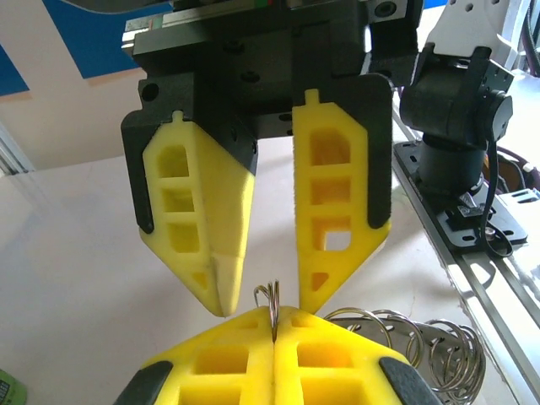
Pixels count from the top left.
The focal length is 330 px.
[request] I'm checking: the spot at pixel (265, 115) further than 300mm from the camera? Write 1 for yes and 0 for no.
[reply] 0
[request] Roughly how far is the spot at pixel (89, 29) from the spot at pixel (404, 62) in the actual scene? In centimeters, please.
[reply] 63.4cm
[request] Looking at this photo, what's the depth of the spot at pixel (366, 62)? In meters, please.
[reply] 0.089m
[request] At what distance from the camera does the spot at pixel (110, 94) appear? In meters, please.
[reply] 0.635m
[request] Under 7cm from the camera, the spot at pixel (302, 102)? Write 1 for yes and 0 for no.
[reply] 0
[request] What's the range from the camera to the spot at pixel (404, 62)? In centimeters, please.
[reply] 10.8cm
